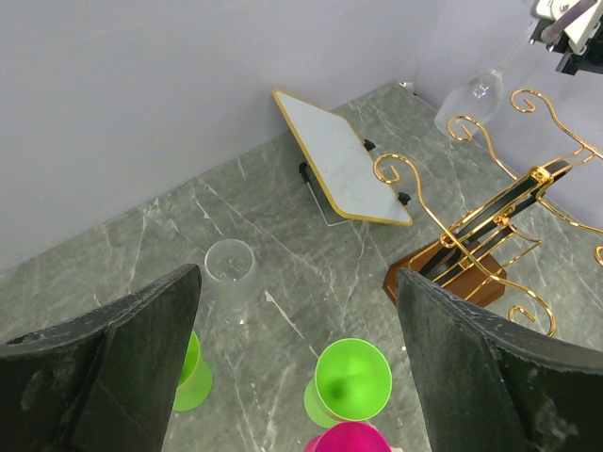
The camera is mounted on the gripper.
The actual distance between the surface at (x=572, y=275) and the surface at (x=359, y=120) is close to 0.527 m.
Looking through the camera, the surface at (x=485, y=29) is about 0.749 m away.
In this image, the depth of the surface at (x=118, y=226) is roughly 0.644 m.
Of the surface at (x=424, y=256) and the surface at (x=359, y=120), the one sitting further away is the surface at (x=359, y=120).
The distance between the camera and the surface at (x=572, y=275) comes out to 0.675 m.
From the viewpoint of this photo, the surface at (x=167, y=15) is 0.461 m away.
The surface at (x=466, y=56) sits 0.808 m from the camera.
